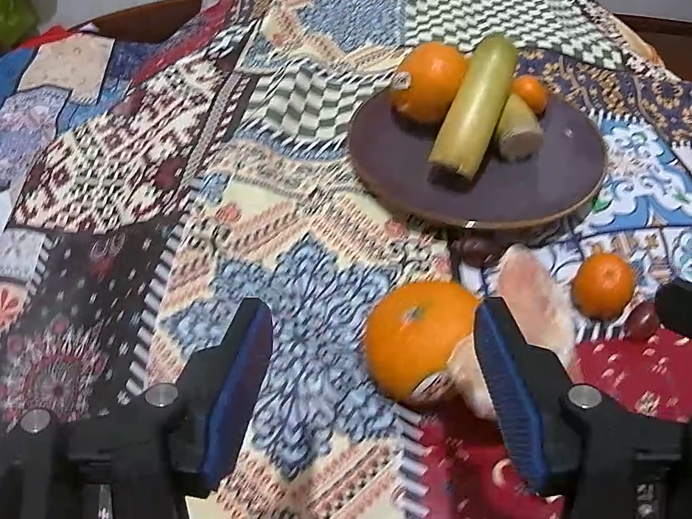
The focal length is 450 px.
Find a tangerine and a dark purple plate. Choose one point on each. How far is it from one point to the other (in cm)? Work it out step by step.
Tangerine: pixel (425, 85), depth ~ 32.1 cm
Dark purple plate: pixel (544, 188), depth ~ 29.8 cm
Difference across the image ~ 11.0 cm
Depth difference = 32.1 - 29.8 = 2.3 cm
Straight-line distance = sqrt(difference across the image**2 + depth difference**2) = sqrt(11.0**2 + 2.3**2) = 11.2 cm
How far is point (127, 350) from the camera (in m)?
0.204
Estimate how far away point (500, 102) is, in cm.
30.6
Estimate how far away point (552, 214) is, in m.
0.263
